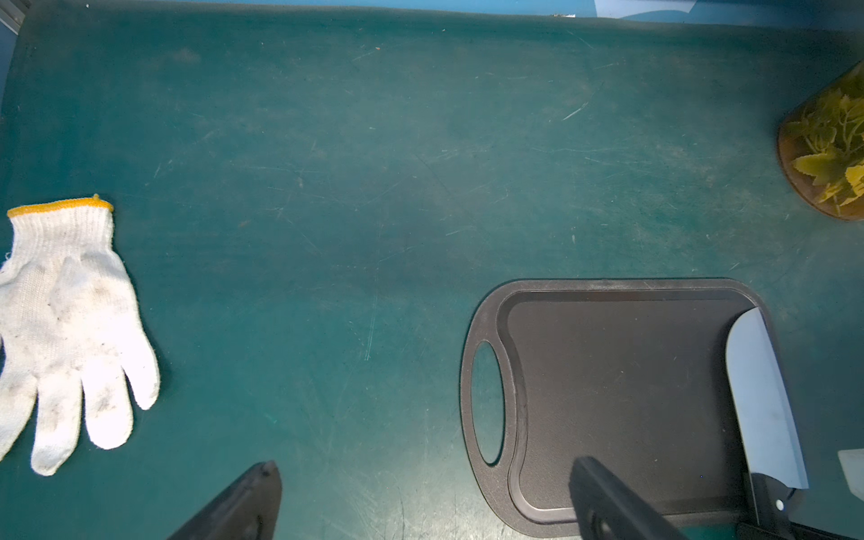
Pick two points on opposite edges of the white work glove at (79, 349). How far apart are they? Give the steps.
True size ≈ 18.2 cm
Opposite edges: (79, 199), (79, 432)
Size in pixels = 432 - 199 = 233 px
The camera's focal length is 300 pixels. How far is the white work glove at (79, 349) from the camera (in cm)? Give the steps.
Distance from the camera = focal length × true size / size in pixels = 300 × 18.2 / 233 = 23.4 cm
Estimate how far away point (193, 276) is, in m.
0.267
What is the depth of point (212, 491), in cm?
23.7
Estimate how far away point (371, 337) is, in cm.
26.8
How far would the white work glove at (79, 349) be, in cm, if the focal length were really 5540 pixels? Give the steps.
Distance from the camera = focal length × true size / size in pixels = 5540 × 18.2 / 233 = 432.7 cm
